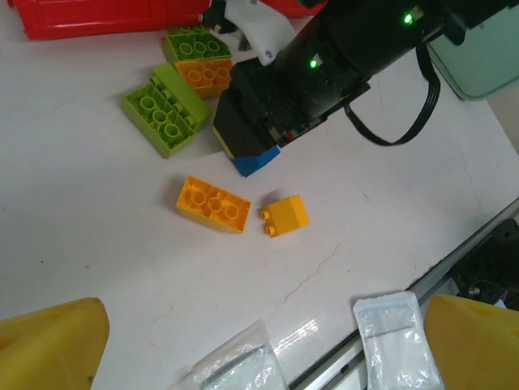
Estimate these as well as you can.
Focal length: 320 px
To place the green lego at (165, 109) at the yellow brick at (285, 215), which direction across the image would it travel, left or right? Answer: right
For moving the green lego at (165, 109) to the yellow brick at (285, 215), state the direction in the image: up or down. Answer: down
Along the gripper's pointing axis, does a displacement of 0.28 m leave the fingertips short of the plane level with the yellow brick at (285, 215)? Answer yes or no. Answer: no
